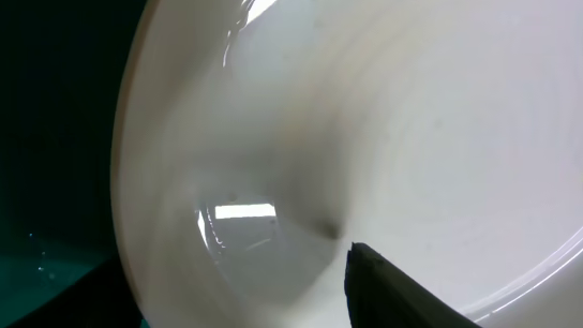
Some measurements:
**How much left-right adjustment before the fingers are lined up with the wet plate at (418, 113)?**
50 mm right

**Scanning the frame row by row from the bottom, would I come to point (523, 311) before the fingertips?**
yes

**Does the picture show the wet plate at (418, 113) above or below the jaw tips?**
above

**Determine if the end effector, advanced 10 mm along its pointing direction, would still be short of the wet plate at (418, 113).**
yes

